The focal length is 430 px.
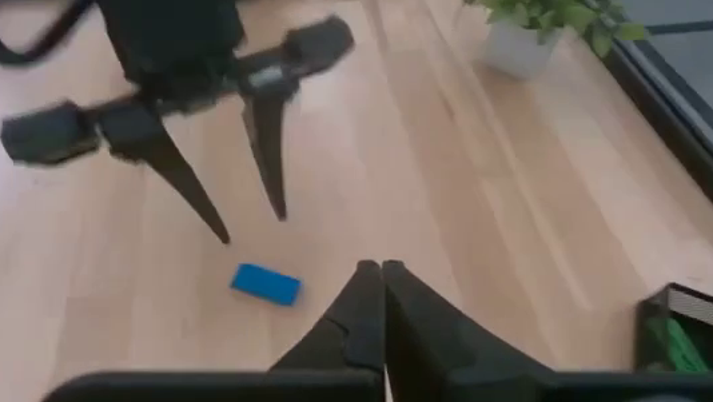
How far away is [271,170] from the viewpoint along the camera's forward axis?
252mm

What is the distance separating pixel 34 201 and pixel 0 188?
35 millimetres

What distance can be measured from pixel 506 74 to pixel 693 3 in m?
2.40

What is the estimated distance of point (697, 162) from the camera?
1.274 ft

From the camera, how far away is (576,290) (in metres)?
0.32

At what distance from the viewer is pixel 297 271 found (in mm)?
323

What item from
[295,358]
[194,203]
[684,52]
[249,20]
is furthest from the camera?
[684,52]

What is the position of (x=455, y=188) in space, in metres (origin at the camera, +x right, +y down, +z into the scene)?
(0.085, -0.010, 0.375)

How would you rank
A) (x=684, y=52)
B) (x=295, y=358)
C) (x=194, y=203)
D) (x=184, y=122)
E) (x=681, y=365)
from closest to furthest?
(x=295, y=358) < (x=194, y=203) < (x=681, y=365) < (x=184, y=122) < (x=684, y=52)

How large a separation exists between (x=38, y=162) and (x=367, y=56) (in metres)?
0.35

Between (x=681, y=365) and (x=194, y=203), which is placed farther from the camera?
(x=681, y=365)

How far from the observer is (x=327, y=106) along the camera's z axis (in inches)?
16.82

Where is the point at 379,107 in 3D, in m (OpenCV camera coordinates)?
(0.023, -0.092, 0.429)

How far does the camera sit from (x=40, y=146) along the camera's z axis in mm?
194

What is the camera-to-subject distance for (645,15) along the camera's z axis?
2.09 meters

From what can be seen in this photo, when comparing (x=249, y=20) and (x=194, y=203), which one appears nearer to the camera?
(x=194, y=203)

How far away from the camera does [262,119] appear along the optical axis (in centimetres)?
24.0

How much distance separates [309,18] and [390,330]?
490 mm

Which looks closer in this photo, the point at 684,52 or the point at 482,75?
the point at 482,75

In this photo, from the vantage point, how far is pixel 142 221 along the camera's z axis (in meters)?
0.34

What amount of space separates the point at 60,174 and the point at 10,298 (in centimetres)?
11.4

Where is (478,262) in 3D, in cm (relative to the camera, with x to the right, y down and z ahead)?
(9.4, 4.7, 33.4)

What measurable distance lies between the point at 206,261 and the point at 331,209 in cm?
10.7
